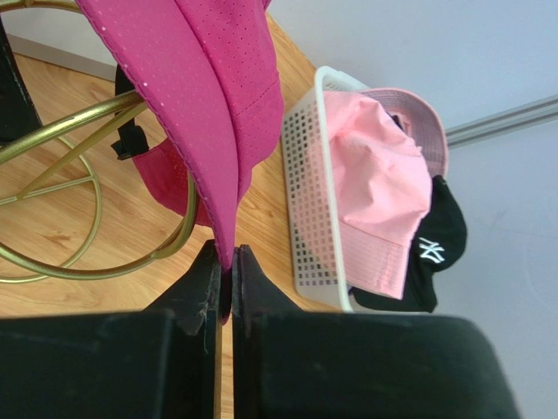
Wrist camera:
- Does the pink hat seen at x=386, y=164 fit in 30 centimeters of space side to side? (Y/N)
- Y
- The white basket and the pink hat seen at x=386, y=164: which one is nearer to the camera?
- The pink hat
